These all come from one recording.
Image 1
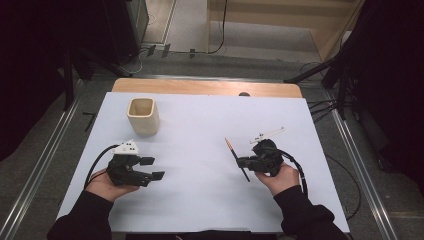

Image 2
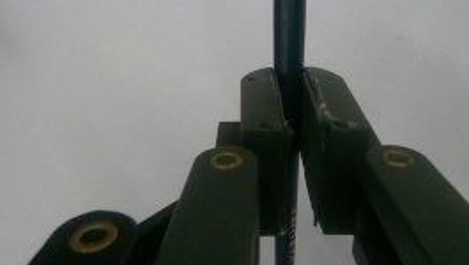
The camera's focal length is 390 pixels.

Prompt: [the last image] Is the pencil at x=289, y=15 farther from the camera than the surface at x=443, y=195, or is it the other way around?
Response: pencil at x=289, y=15

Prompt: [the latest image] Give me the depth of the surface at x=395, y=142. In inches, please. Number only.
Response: 6

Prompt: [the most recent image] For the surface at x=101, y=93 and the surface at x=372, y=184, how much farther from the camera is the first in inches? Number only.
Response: 6

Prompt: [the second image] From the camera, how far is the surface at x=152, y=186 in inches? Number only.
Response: 7

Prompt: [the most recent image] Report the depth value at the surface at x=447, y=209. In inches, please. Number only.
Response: 2

